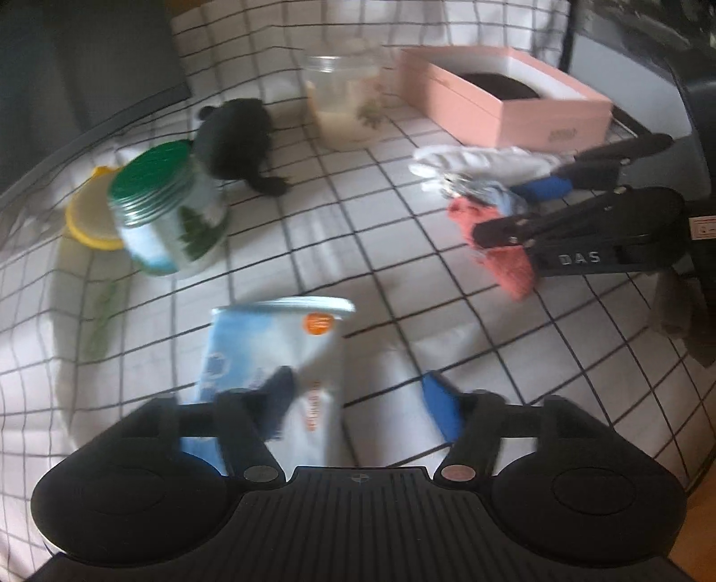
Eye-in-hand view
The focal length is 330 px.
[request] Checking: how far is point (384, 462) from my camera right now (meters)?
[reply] Approx. 0.150 meters
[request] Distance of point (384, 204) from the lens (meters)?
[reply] Approx. 0.254 meters
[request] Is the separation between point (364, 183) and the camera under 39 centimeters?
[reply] Yes
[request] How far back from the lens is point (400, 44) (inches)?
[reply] Approx. 14.2 inches
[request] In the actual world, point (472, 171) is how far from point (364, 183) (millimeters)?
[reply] Approx. 91 millimeters
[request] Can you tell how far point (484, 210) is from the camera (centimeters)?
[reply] Approx. 20.5 centimeters
